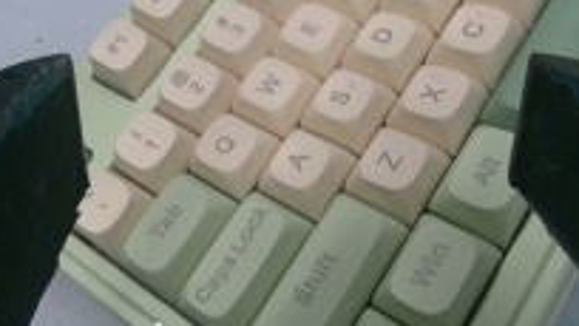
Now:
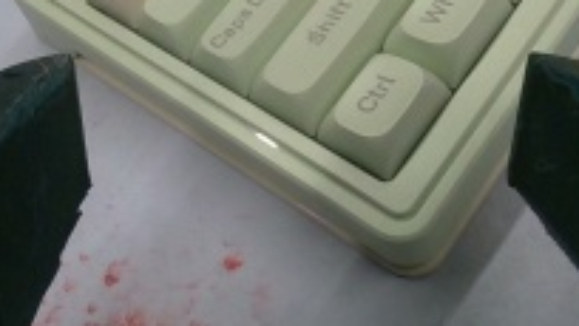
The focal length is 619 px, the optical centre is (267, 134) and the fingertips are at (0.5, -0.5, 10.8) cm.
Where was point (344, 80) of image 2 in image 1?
out of view
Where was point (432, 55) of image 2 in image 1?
[426, 321]
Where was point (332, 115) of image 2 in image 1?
out of view
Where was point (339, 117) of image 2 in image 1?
out of view
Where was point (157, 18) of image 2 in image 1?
[139, 263]
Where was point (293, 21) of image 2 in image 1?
[279, 267]
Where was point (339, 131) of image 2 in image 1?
out of view
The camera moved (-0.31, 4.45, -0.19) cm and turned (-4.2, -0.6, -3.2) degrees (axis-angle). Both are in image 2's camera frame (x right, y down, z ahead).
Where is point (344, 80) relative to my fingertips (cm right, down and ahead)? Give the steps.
Match in image 1: out of view, so can't triangulate
Estimated depth ≈ 12.7 cm
Right of the camera = (x - centre x) × depth / focal length = (344 - 267) × 12.7 / 619 = 1.6 cm
Down from the camera = (y - centre y) × depth / focal length = (80 - 134) × 12.7 / 619 = -1.1 cm
From the fingertips = (right, down, depth) - fingertips = (1.6, -1.1, 12.7) - (0.5, -0.5, 10.8) = (1.1, -0.6, 1.9) cm
Would the fingertips close on that exact spot? no
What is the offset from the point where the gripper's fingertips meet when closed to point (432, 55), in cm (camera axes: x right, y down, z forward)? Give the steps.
Match in image 1: (426, 321)
Lens distortion: small
Without the rotation = (426, 321) rotated by (4.2, 0.6, 3.2) degrees = (420, 281)
Disparity in y = 281 - 55 = 226 px
Pixels from centre = 281 - 134 = 147 px
Depth = (focal length × move down - pixels from centre × move ahead) / disparity = (619 × 4.45 - 147 × (-0.19)) / 226 = (2754.55 - (-27.93)) / 226 = 2782.48 / 226 = 12.3 cm
Right of the camera = (x - centre x) × depth / focal length = (432 - 267) × 12.3 / 619 = 3.3 cm
Down from the camera = (y - centre y) × depth / focal length = (55 - 134) × 12.3 / 619 = -1.6 cm
From the fingertips = (right, down, depth) - fingertips = (3.3, -1.6, 12.3) - (0.5, -0.5, 10.8) = (2.8, -1.1, 1.5) cm
Would the fingertips close on that exact spot? no
